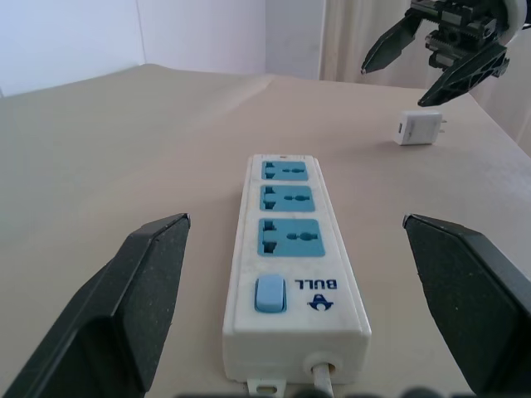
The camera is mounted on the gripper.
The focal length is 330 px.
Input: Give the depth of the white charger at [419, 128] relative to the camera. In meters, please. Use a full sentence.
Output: Measured from the camera, the white charger at [419, 128] is 0.367 m away.
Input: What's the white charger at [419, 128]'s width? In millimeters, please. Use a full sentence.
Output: Width-wise, the white charger at [419, 128] comes in at 50 mm.
